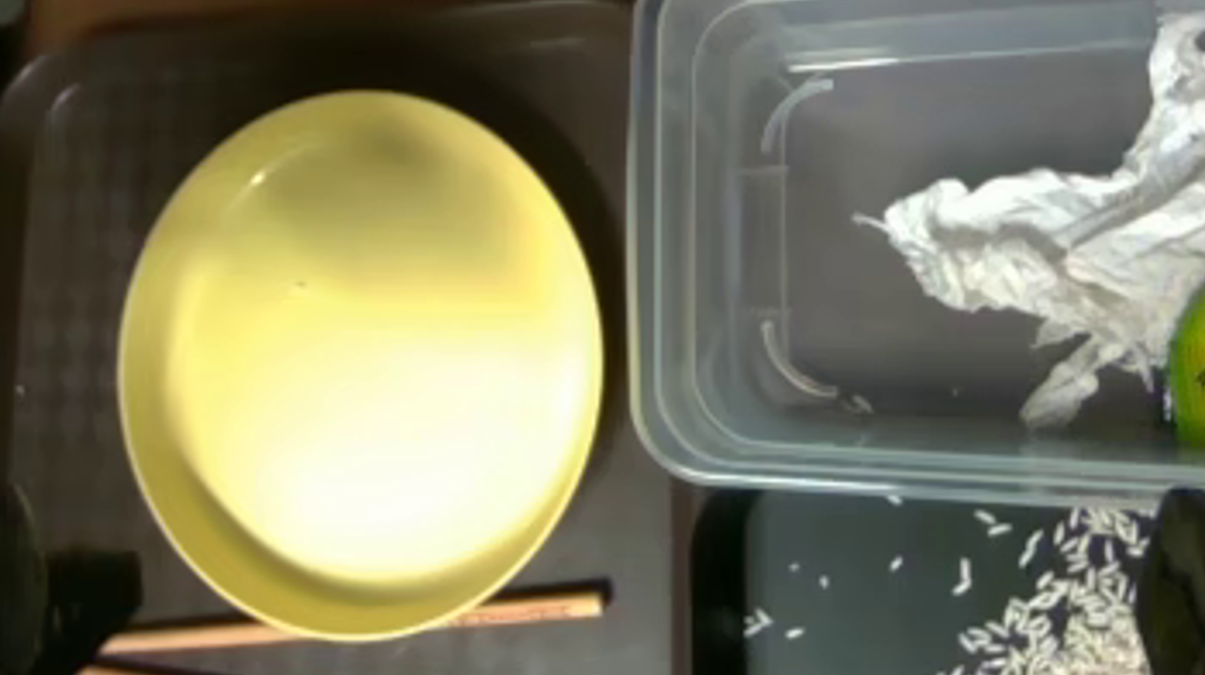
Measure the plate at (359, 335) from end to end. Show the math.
True size ≈ 18.7 cm
Edge pixels: (361, 94), (361, 638)
Apparent size = 638 − 94 = 544 px
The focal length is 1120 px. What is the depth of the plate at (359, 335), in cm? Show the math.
Depth = focal length × true size / apparent size = 1120 × 18.7 / 544 = 38.5 cm
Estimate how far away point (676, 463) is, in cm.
26.2
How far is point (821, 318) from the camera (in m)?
0.354
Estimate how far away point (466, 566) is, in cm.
37.7
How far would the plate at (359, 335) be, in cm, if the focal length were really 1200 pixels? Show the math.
Depth = focal length × true size / apparent size = 1200 × 18.7 / 544 = 41.2 cm
